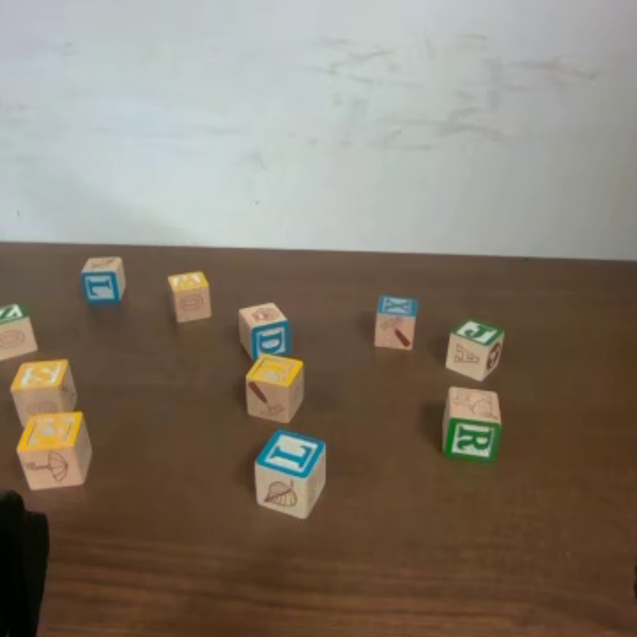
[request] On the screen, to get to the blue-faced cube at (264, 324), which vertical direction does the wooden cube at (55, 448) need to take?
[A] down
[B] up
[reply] [B] up
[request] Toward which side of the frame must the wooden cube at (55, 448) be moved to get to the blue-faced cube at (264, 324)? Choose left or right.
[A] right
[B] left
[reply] [A] right
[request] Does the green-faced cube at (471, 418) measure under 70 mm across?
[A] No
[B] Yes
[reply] [B] Yes
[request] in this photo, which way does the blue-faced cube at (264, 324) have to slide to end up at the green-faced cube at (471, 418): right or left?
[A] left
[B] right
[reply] [B] right
